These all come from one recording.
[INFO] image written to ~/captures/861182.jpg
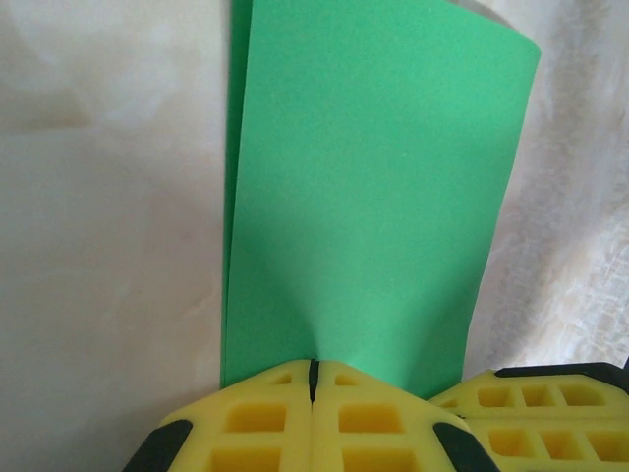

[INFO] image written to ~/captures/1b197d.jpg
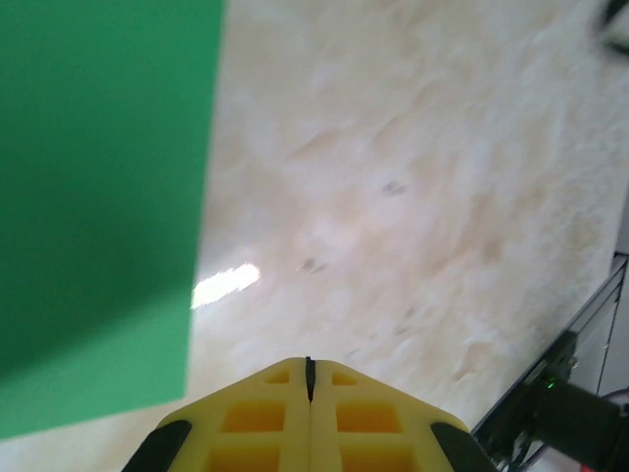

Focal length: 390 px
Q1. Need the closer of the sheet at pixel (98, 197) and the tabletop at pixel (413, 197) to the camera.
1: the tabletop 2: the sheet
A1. 2

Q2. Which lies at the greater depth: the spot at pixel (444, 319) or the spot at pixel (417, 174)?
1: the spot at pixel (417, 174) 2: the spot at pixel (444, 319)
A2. 2

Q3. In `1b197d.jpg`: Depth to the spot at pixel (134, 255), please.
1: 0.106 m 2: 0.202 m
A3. 1

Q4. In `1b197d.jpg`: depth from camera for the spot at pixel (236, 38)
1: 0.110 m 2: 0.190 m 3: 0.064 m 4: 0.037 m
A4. 1

